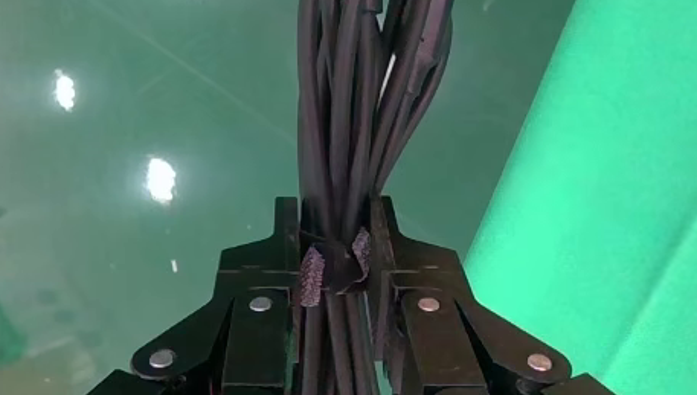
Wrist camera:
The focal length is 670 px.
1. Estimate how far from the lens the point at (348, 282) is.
Around 6.1 inches
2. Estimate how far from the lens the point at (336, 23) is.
Around 5.8 inches
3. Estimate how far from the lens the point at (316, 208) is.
Around 6.2 inches
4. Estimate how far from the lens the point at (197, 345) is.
Around 4.3 inches
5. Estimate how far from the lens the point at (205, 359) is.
Around 4.2 inches
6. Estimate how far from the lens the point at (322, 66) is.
Around 5.9 inches
